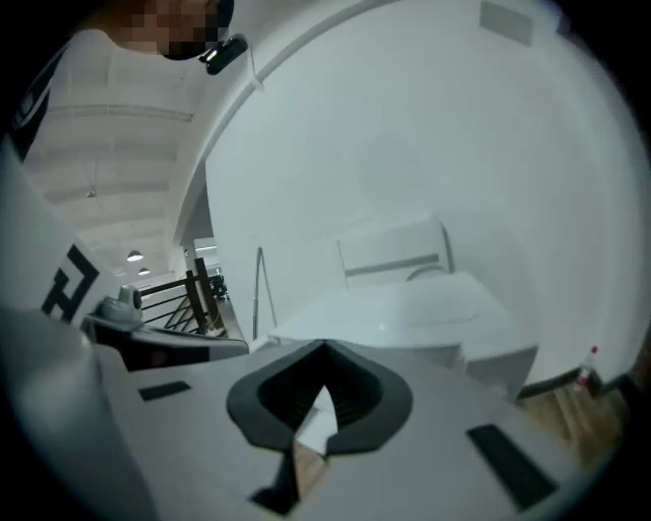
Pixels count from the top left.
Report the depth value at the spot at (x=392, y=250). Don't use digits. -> eighteen inches
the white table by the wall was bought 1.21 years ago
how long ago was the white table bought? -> 1.21 years ago
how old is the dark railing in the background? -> i can't tell how old the railing is from a photo.
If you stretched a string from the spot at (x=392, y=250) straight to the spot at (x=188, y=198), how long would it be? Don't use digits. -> one hundred five inches
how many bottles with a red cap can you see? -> there is one bottle with a red cap.
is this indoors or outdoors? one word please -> indoors
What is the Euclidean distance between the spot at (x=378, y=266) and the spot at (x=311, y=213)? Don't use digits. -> thirteen inches
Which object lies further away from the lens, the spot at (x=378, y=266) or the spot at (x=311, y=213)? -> the spot at (x=311, y=213)
